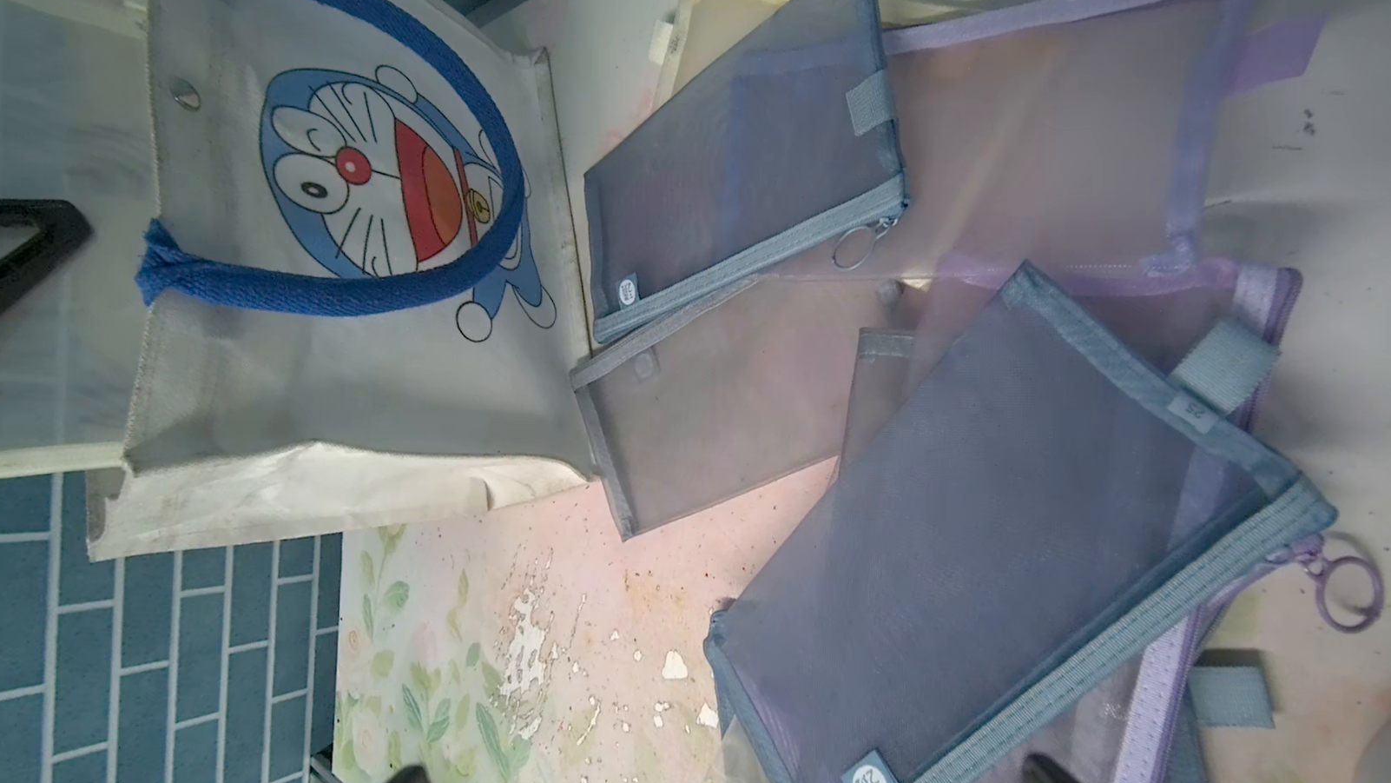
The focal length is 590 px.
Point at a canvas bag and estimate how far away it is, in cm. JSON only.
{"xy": [346, 117], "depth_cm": 30.4}
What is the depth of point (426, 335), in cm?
32.9
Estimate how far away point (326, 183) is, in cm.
29.2
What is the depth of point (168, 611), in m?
0.565
